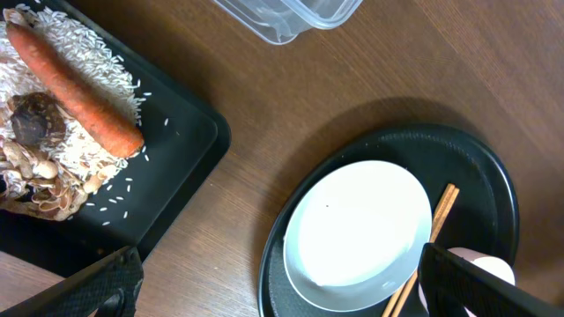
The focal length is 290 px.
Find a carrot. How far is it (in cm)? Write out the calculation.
Position in the image: (108, 127)
Edges: (59, 100), (80, 78)
Apparent span = √((80 − 59)² + (100 − 78)²) = 30 px
Physical span ≈ 2.3 cm
Distance = focal length × physical span ÷ apparent span = 290 × 2.3 ÷ 30 = 22.2 cm
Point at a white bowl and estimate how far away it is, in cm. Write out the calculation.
Position in the image: (359, 229)
Edges: (299, 294), (415, 178)
Apparent span = √((415 − 299)² + (294 − 178)²) = 164 px
Physical span ≈ 19.1 cm
Distance = focal length × physical span ÷ apparent span = 290 × 19.1 ÷ 164 = 33.8 cm
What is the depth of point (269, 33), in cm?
27.0
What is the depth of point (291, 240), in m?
0.317
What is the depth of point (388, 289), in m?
0.356
